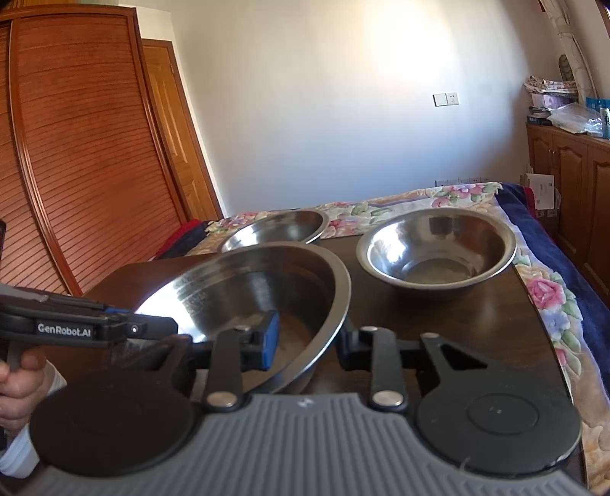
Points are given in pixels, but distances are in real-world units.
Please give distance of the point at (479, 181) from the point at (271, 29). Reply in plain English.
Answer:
A string stretched from the point at (479, 181) to the point at (271, 29) would measure 181 centimeters.
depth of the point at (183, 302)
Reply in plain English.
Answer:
The estimated depth of the point at (183, 302) from the camera is 19 centimeters.
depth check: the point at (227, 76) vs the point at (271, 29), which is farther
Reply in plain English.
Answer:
Of the point at (227, 76) and the point at (271, 29), the more distant from the viewpoint is the point at (227, 76).
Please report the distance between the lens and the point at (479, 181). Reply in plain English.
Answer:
The point at (479, 181) is at a depth of 162 centimeters.
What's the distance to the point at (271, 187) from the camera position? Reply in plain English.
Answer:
The z-distance from the camera to the point at (271, 187) is 215 centimeters.
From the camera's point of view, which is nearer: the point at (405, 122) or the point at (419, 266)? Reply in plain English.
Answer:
Comparing the point at (405, 122) with the point at (419, 266), the nearer to the camera is the point at (419, 266).
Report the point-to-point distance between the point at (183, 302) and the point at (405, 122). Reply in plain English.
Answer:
The distance separating the point at (183, 302) and the point at (405, 122) is roughly 183 centimeters.
